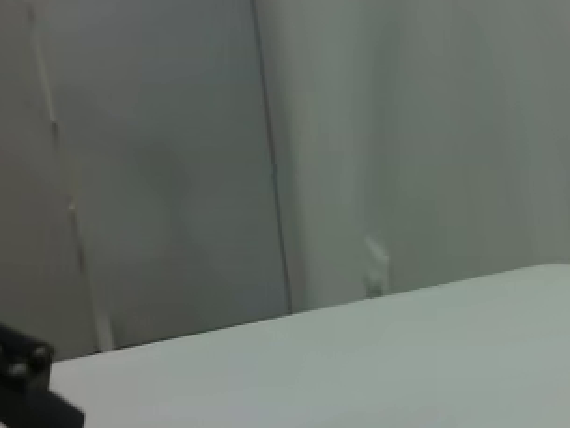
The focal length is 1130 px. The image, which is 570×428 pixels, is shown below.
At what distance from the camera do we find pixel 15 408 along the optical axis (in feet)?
1.010

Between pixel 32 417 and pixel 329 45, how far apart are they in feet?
3.123

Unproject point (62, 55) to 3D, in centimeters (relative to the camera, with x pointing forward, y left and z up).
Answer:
(149.8, 28.2, 20.2)

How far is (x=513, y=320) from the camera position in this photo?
67.3 cm

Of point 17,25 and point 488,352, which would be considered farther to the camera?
point 17,25

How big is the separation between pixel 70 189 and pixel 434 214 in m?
0.686

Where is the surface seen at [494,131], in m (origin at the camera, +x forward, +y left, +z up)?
(0.871, -0.162, 0.064)

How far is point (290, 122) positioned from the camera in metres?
1.433

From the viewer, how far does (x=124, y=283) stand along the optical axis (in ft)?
5.314

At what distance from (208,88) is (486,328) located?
91.8cm

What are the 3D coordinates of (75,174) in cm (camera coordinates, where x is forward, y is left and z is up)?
(155.1, 27.8, 5.2)

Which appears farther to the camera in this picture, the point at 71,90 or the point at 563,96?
the point at 71,90

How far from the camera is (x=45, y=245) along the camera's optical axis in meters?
1.585

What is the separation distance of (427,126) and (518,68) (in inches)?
7.54

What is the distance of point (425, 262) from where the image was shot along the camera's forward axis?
1064 mm

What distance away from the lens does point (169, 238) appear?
1597 millimetres

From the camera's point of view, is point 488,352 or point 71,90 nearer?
point 488,352

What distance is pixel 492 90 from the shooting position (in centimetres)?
86.1

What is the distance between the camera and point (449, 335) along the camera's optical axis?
26.09 inches

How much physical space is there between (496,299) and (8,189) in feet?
3.227

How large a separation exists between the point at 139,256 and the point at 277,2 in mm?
431
